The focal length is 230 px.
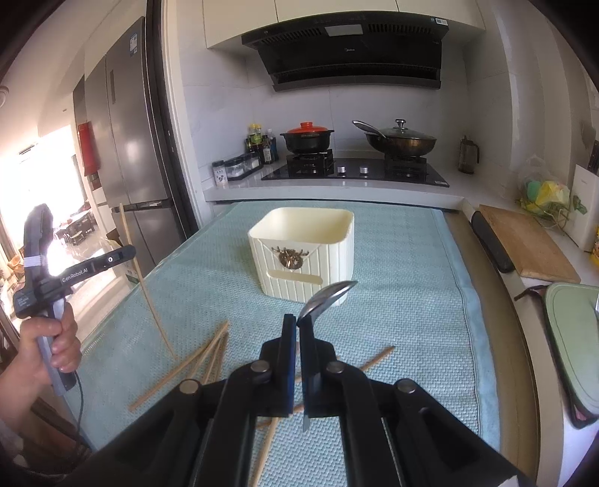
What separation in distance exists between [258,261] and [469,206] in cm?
63.9

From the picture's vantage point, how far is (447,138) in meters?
0.914

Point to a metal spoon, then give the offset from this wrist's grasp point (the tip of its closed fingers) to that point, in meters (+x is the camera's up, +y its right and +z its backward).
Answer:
(327, 295), offset (0.015, 0.018, -0.006)

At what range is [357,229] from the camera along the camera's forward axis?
60.7 cm

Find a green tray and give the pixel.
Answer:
[577,337]

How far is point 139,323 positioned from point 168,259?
9.80 inches

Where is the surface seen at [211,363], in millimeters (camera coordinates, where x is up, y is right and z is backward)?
(-160, -130, -312)

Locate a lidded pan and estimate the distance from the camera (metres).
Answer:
[400,140], 0.723 metres

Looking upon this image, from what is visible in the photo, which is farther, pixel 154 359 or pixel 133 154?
pixel 133 154

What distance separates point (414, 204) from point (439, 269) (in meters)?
0.332

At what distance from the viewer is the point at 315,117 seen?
112.6 cm

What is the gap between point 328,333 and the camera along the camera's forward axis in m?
0.341

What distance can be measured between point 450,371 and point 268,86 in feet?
4.927

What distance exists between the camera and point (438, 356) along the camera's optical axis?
269mm

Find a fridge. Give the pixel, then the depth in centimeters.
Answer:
[127, 142], 85.8 centimeters

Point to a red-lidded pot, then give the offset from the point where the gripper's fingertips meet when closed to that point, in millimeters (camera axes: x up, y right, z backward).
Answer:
(307,136), offset (569, 50, -768)

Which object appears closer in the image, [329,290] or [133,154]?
[329,290]

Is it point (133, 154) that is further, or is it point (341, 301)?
point (133, 154)

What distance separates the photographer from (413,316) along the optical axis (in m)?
0.342

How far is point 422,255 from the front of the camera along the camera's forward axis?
0.472 meters

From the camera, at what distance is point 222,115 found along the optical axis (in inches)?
37.80

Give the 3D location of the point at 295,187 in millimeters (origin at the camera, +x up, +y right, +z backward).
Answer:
(256, -1, -797)

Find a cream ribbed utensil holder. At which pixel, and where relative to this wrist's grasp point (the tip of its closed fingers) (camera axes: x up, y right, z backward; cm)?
[305, 255], offset (4.3, 1.3, -20.9)
